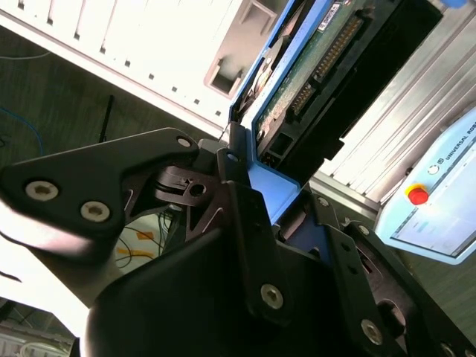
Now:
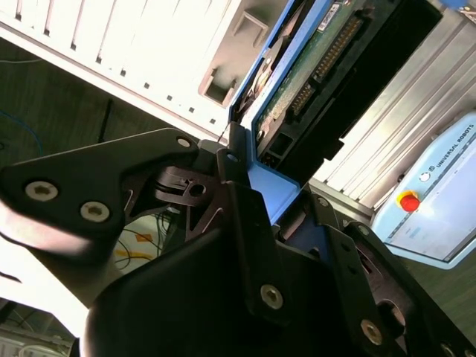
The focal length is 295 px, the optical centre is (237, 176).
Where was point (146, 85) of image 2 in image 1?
[151, 76]
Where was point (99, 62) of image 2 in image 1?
[103, 53]
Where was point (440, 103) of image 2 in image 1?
[450, 93]
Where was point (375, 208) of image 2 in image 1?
[382, 202]
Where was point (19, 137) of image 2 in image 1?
[20, 134]
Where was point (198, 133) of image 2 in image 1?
[203, 125]
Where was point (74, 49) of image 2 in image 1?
[77, 39]
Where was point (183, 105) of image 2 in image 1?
[188, 96]
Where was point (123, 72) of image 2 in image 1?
[127, 63]
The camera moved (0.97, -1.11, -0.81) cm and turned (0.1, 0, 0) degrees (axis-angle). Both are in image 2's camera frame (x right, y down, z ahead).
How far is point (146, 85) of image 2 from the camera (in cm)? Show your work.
In image 1: (151, 76)
Lens distortion: small
Corrected for the turn = (151, 76) rotated by (-0.1, 0, 0) degrees = (151, 77)
Shift in y = 77 - 85 = -8 px, too small to triangulate
Depth ≈ 47.1 cm
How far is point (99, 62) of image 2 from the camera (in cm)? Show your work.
In image 1: (103, 53)
Lens distortion: small
Corrected for the turn = (103, 53) rotated by (-0.1, 0, 0) degrees = (103, 54)
Shift in y = 54 - 62 = -8 px, too small to triangulate
Depth ≈ 45.3 cm
